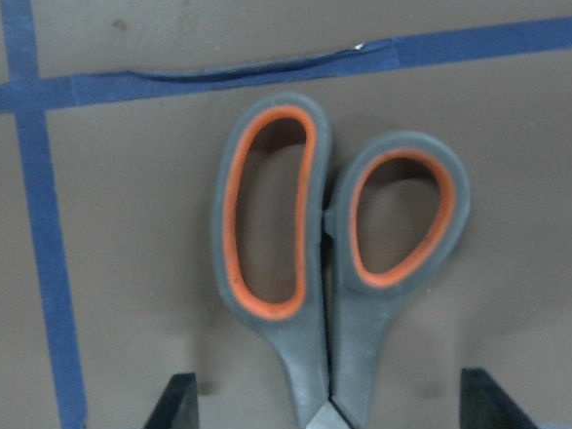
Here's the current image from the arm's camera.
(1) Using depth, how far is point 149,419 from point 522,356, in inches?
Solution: 4.7 inches
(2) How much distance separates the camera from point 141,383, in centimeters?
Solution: 15.2 centimeters
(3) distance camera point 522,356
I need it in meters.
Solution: 0.148 meters
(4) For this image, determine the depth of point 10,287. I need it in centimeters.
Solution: 15.1 centimeters
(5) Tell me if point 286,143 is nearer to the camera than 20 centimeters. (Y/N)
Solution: Y
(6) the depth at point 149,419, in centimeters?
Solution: 11.8 centimeters
